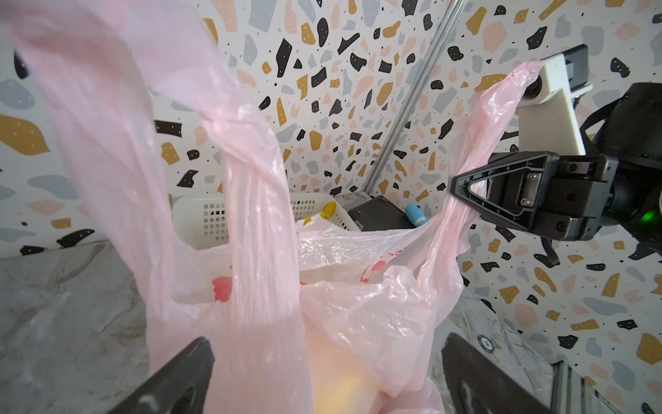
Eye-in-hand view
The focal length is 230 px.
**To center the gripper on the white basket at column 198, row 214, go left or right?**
Left.

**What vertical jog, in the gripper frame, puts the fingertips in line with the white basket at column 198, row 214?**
10.4 centimeters down.

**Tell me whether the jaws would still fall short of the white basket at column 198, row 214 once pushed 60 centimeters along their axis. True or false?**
false

